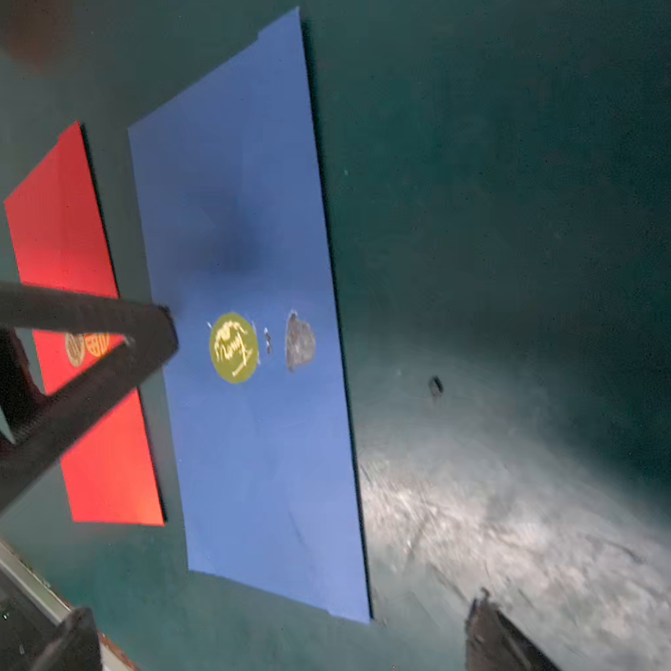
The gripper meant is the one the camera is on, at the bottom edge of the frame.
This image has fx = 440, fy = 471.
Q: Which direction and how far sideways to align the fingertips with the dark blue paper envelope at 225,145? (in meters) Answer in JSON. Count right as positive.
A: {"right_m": -0.023}
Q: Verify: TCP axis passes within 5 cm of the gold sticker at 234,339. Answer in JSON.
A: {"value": true}
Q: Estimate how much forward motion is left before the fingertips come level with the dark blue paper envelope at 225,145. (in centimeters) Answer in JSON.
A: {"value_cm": 15.2}
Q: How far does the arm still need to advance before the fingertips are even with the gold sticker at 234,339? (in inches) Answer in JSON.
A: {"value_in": 5.0}
